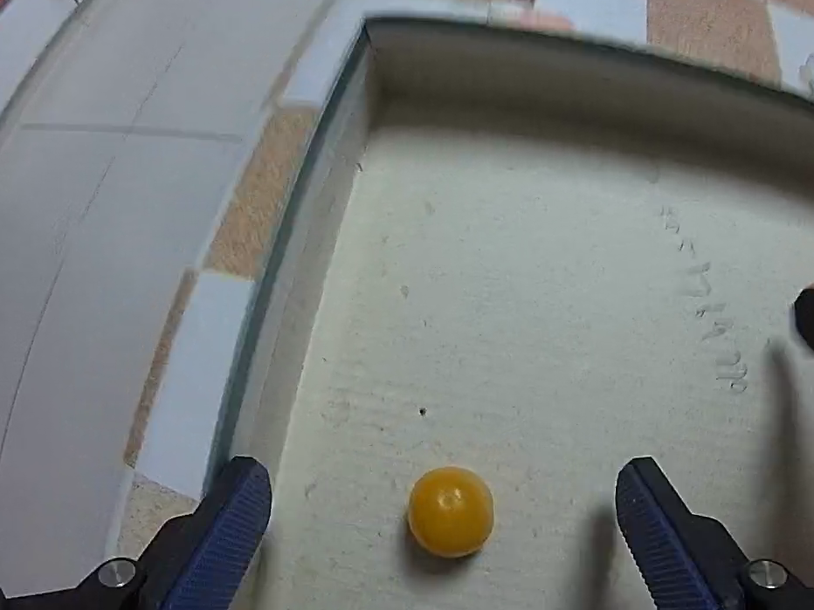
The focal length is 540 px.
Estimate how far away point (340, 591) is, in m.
0.125
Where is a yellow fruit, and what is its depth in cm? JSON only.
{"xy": [448, 505], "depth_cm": 11.2}
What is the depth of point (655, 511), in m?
0.092
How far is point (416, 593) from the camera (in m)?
0.124
